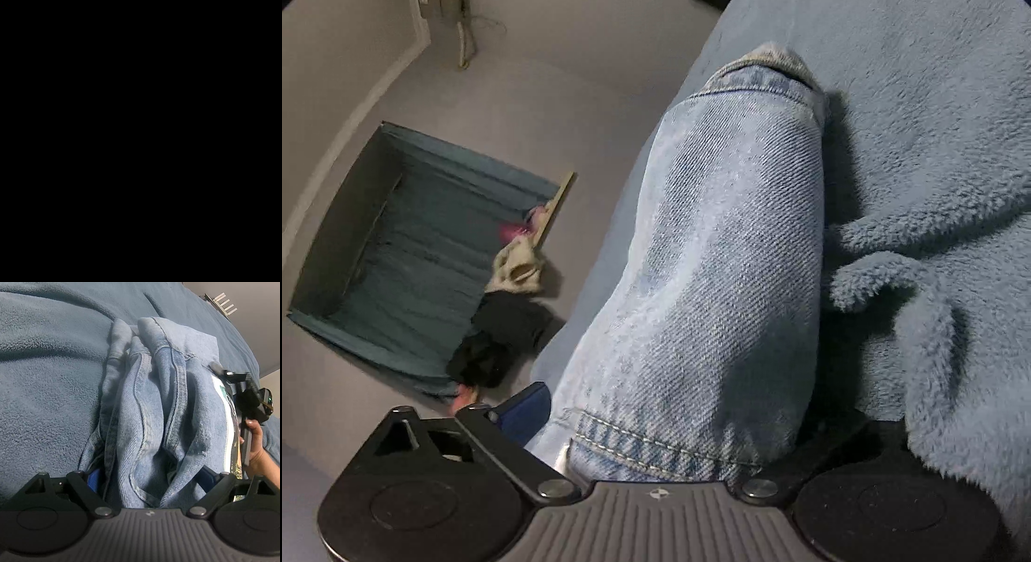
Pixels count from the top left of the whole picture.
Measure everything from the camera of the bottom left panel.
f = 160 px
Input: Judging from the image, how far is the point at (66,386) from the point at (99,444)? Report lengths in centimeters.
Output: 6.1
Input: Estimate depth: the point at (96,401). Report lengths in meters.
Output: 0.151
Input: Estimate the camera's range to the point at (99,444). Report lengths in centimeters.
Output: 14.1
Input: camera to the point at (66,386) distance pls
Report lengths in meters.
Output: 0.132
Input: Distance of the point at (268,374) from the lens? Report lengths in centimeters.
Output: 193.2
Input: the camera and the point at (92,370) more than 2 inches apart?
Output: yes
